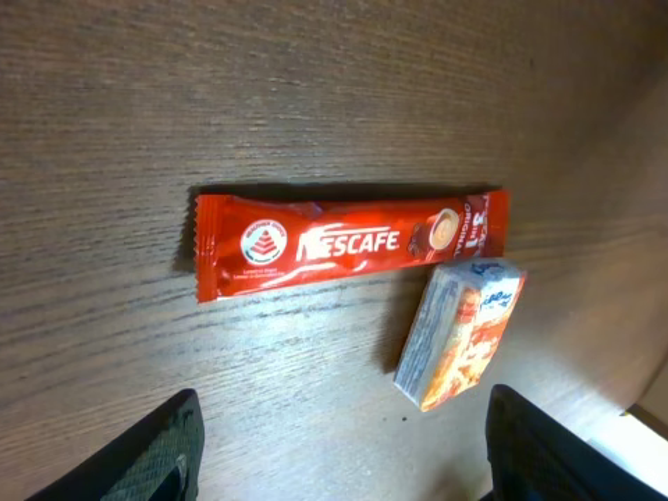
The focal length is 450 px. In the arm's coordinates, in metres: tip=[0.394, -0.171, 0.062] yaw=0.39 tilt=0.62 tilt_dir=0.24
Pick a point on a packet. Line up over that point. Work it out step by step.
Packet: pixel (270, 245)
Where the gripper would land: (225, 271)
Offset right in the picture ≈ 0.015 m
Offset up in the picture ≈ 0.005 m
Picture right, in the arm's axes = (cos(yaw), sin(yaw)) = (cos(0.39), sin(0.39)) = (0.925, 0.380)
Picture up, in the arm's axes = (-sin(yaw), cos(yaw)) = (-0.380, 0.925)
Move = offset right × picture right + offset up × picture up = 0.015 × (0.925, 0.380) + 0.005 × (-0.380, 0.925) = (0.012, 0.010) m
New position = tip + move = (0.394, -0.171) + (0.012, 0.010) = (0.406, -0.161) m
Length of the move = √(0.012² + 0.010²) = 0.016 m
Lined up already (within 0.02 m)? 0.016 < 0.02, so yes
